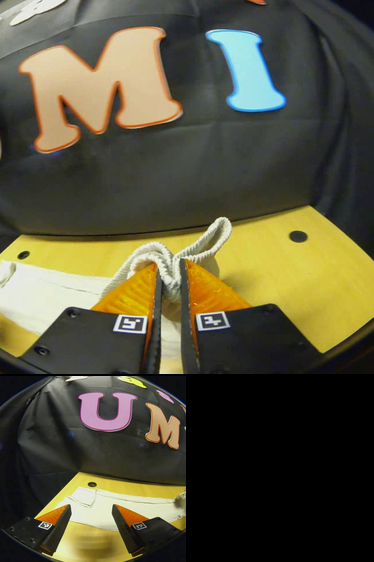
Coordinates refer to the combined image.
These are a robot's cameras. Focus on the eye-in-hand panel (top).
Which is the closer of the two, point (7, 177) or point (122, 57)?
point (122, 57)
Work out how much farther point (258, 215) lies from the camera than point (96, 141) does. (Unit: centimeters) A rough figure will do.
17cm
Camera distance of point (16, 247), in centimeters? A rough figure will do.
44cm
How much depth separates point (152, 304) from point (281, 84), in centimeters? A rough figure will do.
31cm
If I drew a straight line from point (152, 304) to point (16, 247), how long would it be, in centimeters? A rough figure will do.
73cm
